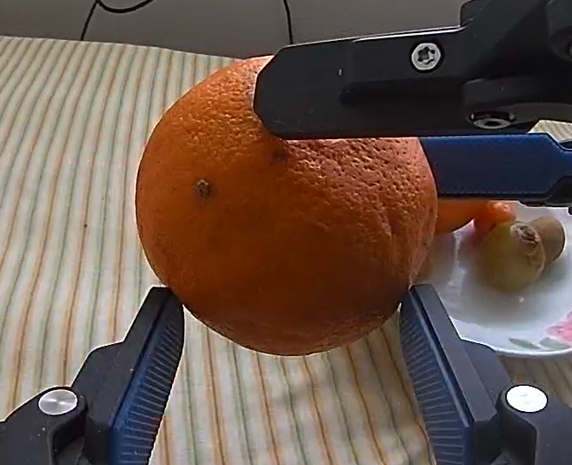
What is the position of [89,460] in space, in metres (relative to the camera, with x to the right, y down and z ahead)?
(-0.029, 0.035, 0.073)

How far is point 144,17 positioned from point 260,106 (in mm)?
445

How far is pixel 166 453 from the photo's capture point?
0.171m

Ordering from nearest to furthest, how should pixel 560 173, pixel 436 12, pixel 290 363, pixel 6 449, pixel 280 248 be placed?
pixel 6 449, pixel 280 248, pixel 560 173, pixel 290 363, pixel 436 12

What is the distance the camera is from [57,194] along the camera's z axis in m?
0.255

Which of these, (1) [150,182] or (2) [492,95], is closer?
(2) [492,95]

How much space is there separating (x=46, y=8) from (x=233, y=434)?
1.493ft

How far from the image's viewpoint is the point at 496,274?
0.808 ft

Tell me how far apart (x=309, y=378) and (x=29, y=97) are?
244 mm

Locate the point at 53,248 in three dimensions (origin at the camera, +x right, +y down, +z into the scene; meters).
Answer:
(-0.107, 0.010, 0.231)

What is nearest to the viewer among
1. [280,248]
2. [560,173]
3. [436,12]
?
[280,248]

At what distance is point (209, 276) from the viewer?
0.108 meters

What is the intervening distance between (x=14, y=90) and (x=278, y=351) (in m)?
0.285

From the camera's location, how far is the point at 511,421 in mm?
74

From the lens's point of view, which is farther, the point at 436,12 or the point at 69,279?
the point at 436,12

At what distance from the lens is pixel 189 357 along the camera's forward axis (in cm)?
20.2

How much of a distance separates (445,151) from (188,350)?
12.3 cm

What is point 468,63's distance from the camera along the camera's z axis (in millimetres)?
74

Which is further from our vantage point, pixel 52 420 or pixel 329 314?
pixel 329 314

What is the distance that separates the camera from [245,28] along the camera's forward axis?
520 mm

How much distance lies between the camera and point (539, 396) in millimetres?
77

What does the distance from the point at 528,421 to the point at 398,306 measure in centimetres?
5.0

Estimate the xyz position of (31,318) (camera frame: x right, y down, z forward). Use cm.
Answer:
(-10.2, 3.7, 19.7)
